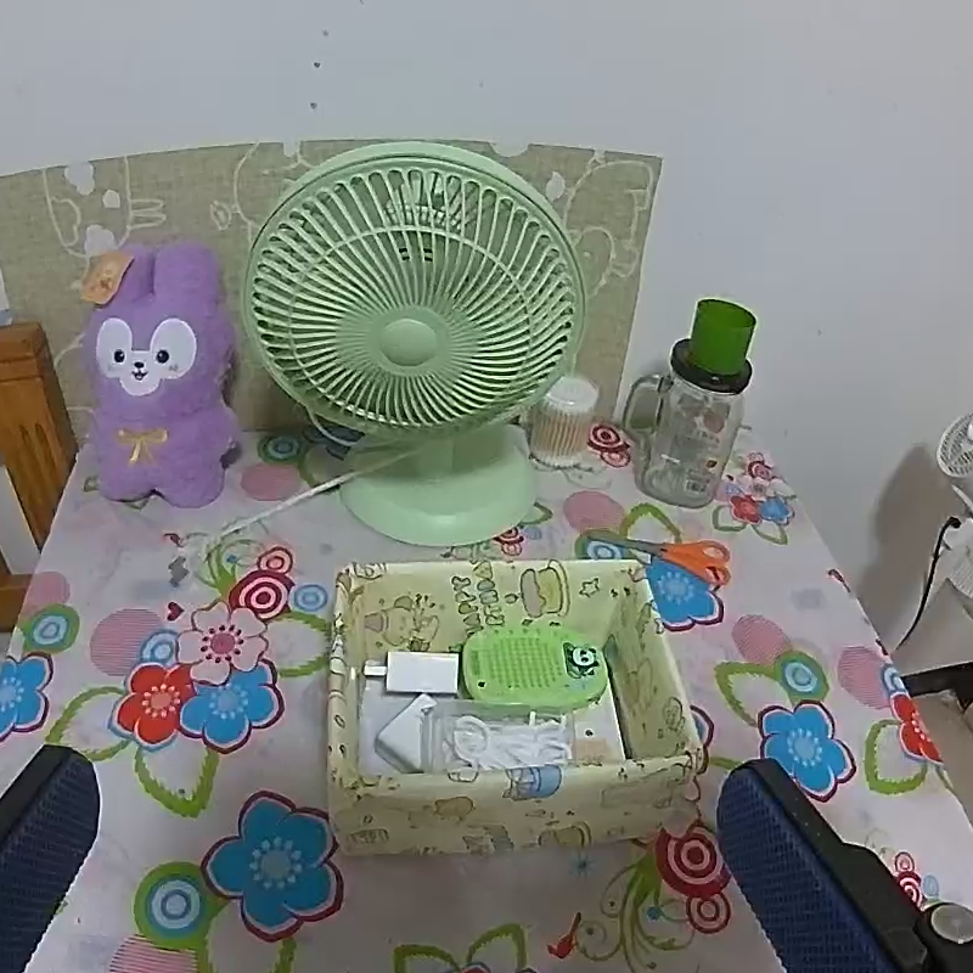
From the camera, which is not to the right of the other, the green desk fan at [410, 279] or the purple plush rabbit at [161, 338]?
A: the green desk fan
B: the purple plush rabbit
B: the purple plush rabbit
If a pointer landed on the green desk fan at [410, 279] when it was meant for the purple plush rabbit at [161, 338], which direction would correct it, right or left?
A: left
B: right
A: left
